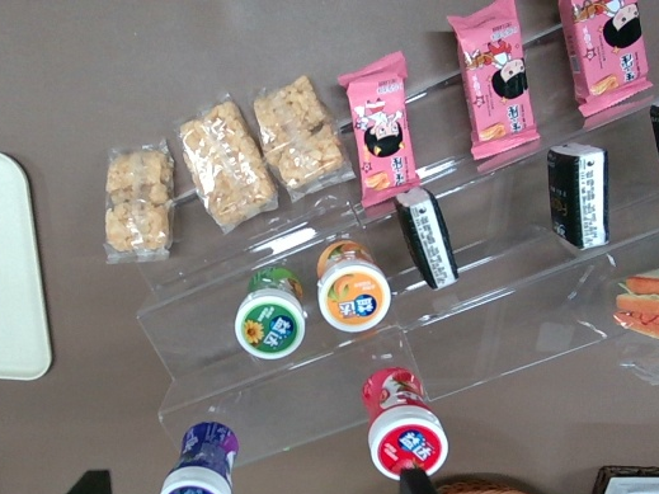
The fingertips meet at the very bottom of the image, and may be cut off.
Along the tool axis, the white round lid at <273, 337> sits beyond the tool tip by twenty-three centimetres.
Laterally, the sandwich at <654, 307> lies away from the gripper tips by twenty-eight centimetres to the right.
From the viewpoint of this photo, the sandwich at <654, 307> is thirty-six centimetres away.
